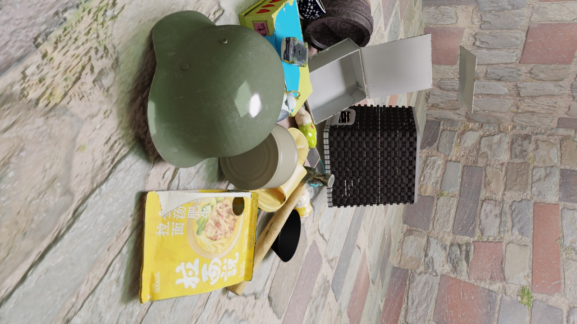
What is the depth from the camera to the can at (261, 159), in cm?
75.9
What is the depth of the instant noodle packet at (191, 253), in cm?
67.1
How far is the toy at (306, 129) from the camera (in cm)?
103.7
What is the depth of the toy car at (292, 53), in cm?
78.7
